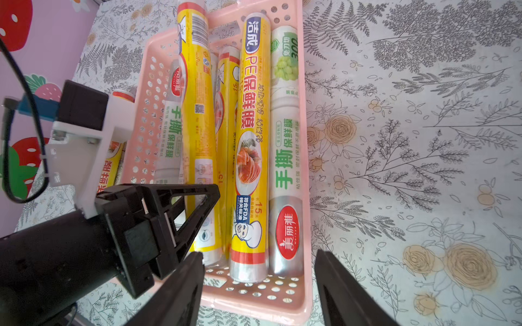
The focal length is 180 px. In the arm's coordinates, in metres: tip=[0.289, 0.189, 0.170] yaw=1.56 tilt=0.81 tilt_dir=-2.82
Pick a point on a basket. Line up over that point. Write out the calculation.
Basket: at (276, 300)
Going straight down, the gripper lands at: (292, 241)
Error right in the picture ≈ -0.013 m
Error up in the picture ≈ -0.046 m
Picture right, in the arm's axes = (cos(yaw), sin(yaw)) = (cos(1.56), sin(1.56)) = (0.011, 1.000)
Picture up, in the arm's axes = (-sin(yaw), cos(yaw)) = (-1.000, 0.011)
Move = error right × picture right + error up × picture up = -0.013 × (0.011, 1.000) + (-0.046) × (-1.000, 0.011) = (0.046, -0.014) m
Target = tip + move = (0.289, 0.189) + (0.046, -0.014) = (0.335, 0.175) m
Length of the move = √(0.046² + (-0.014)²) = 0.048 m
Lined up before moving (within 0.02 m)? 0.048 ≥ 0.02, so no
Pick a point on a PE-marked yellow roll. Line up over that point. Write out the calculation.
PE-marked yellow roll: at (249, 250)
Going straight down, the gripper lands at: (292, 241)
Error right in the picture ≈ -0.040 m
Error up in the picture ≈ -0.007 m
Picture right, in the arm's axes = (cos(yaw), sin(yaw)) = (cos(1.56), sin(1.56)) = (0.011, 1.000)
Picture up, in the arm's axes = (-sin(yaw), cos(yaw)) = (-1.000, 0.011)
Move = error right × picture right + error up × picture up = -0.040 × (0.011, 1.000) + (-0.007) × (-1.000, 0.011) = (0.007, -0.040) m
Target = tip + move = (0.289, 0.189) + (0.007, -0.040) = (0.296, 0.149) m
Length of the move = √(0.007² + (-0.040)²) = 0.041 m
Lined up before moving (within 0.02 m)? 0.041 ≥ 0.02, so no
